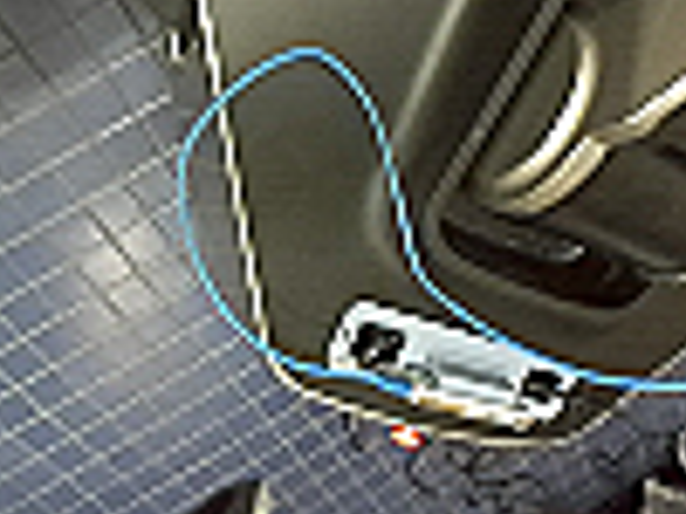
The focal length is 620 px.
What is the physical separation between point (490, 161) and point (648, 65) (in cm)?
9.5

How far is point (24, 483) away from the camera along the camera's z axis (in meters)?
0.793

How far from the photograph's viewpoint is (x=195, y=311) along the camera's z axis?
0.754 metres

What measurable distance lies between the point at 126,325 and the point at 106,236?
4.67 inches

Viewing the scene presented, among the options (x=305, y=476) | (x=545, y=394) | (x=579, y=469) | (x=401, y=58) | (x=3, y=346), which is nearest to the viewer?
(x=401, y=58)

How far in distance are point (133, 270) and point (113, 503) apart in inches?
14.53

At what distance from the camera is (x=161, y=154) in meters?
0.654

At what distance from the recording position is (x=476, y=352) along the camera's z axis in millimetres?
454

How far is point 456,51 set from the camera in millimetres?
366

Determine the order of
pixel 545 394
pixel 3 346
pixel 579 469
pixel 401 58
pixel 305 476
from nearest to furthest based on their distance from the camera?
pixel 401 58 → pixel 545 394 → pixel 3 346 → pixel 305 476 → pixel 579 469

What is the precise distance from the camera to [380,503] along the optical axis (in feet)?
3.360

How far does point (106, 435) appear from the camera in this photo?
31.35 inches

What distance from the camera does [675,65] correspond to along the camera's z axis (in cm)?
27.7

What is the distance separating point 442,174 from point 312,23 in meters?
0.113

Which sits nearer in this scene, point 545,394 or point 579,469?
point 545,394

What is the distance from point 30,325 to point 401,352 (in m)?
0.477

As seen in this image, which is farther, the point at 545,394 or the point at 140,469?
the point at 140,469

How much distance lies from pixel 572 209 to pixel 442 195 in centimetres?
7.5

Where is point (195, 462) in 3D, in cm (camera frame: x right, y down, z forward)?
(-20.8, 29.0, 86.3)

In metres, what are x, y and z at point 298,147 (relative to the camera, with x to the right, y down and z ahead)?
(-0.026, -0.064, 0.358)

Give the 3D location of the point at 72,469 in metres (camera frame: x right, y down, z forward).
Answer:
(-0.357, 0.280, 0.806)

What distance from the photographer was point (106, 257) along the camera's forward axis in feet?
2.257
